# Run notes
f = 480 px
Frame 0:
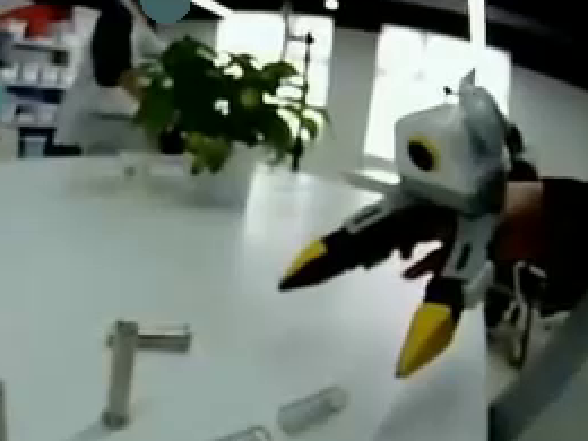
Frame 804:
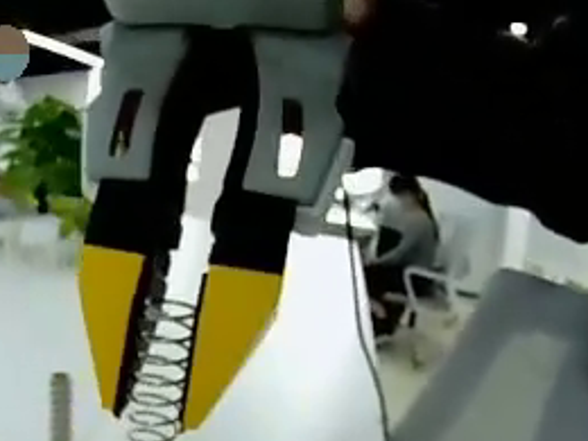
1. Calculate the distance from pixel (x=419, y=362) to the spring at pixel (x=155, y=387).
324.4 centimetres
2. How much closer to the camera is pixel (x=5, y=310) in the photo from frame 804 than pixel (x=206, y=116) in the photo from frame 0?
35.7 centimetres
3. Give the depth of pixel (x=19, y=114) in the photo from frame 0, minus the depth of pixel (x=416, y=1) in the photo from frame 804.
401.2 centimetres
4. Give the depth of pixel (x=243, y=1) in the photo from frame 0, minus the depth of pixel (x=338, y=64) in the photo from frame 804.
524.1 centimetres
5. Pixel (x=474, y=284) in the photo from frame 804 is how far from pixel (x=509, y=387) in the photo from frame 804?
392.6 centimetres
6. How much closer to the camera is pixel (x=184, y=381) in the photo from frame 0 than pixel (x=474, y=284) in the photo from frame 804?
364.6 centimetres
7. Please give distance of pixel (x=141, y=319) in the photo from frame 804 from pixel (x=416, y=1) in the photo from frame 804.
21.3 centimetres
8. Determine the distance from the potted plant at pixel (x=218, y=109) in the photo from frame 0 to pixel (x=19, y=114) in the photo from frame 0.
433.7 centimetres
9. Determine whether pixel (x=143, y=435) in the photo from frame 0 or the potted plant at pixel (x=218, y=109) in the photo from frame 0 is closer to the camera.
Pixel (x=143, y=435) in the photo from frame 0
